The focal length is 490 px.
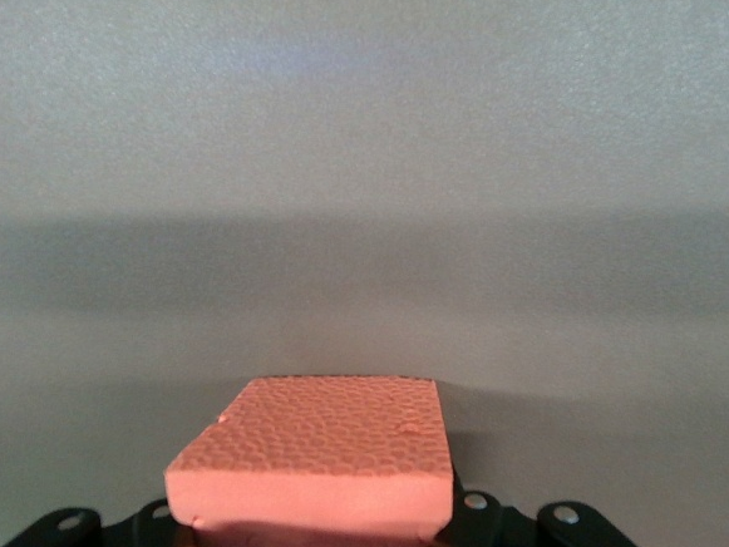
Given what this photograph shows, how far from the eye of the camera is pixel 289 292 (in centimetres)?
15.2

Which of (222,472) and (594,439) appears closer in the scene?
(222,472)

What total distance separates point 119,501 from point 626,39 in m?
0.222

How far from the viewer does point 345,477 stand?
0.335 ft

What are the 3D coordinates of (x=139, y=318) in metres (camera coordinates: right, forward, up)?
(-0.074, 0.160, -0.015)

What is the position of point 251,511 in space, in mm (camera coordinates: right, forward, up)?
(-25, 105, -52)

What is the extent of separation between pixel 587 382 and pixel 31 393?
189 millimetres

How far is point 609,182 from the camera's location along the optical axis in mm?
134

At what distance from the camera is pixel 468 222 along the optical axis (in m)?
0.140

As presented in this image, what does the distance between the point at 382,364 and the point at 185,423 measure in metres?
0.073

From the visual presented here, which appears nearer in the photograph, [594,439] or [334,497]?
[334,497]

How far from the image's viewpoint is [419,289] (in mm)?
147

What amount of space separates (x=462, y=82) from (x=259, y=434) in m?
0.107

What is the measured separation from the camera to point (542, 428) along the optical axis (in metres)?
0.154

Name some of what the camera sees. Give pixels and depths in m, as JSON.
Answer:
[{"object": "orange block", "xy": [313, 458], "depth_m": 0.109}]

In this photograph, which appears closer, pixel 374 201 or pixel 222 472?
pixel 222 472

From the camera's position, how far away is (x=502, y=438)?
156 mm

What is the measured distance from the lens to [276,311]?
154mm
